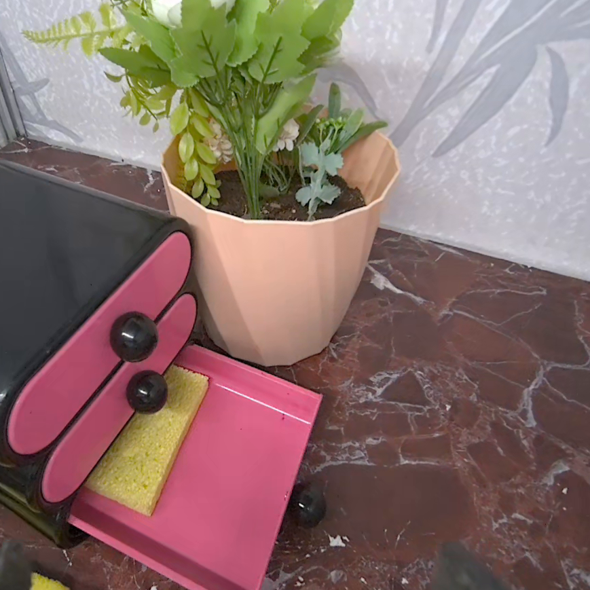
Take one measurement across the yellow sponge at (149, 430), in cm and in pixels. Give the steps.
True span: about 11.8 cm
Edges: (117, 502), (178, 367)
Apparent span = sqrt((178 - 117)^2 + (502 - 367)^2) = 148 px
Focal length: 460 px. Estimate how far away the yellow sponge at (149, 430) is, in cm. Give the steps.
Depth = focal length * true span / apparent span = 460 * 11.8 / 148 = 36.7 cm
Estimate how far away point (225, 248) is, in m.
0.349
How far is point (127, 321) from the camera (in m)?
0.288
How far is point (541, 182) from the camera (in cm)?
53.6
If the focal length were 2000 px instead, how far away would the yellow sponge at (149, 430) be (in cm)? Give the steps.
Depth = focal length * true span / apparent span = 2000 * 11.8 / 148 = 159.5 cm
